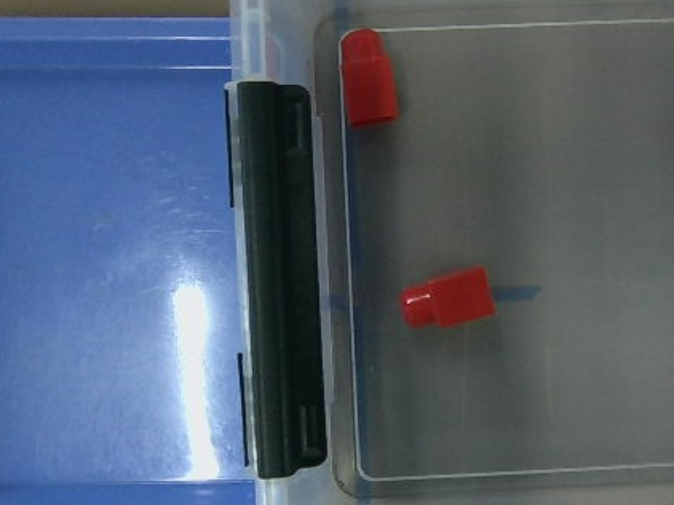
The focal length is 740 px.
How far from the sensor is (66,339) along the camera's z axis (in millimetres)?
511

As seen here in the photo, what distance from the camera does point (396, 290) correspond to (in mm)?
502

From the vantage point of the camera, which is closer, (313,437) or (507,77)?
(313,437)

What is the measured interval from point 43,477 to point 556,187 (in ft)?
1.324

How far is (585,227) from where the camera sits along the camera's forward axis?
49.5cm

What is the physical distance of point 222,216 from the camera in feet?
1.654

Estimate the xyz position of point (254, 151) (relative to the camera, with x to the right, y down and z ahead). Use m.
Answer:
(-0.036, -0.045, 0.328)

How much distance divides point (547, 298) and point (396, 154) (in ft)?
0.465

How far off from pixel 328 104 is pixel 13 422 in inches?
12.03

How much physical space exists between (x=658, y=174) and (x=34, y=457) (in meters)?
0.468

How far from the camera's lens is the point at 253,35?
33.1cm

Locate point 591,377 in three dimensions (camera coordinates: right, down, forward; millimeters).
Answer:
(176, 87, 501)

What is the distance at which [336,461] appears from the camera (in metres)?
0.510

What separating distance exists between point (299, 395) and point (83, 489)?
0.257 meters

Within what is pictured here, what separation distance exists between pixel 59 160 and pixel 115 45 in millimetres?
86

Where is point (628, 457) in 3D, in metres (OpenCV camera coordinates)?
(0.203, 0.143, 0.504)

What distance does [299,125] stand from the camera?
334 mm

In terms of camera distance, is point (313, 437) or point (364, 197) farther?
point (364, 197)

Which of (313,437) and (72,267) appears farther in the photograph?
(72,267)

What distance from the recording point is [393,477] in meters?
0.510

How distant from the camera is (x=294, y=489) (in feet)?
1.120
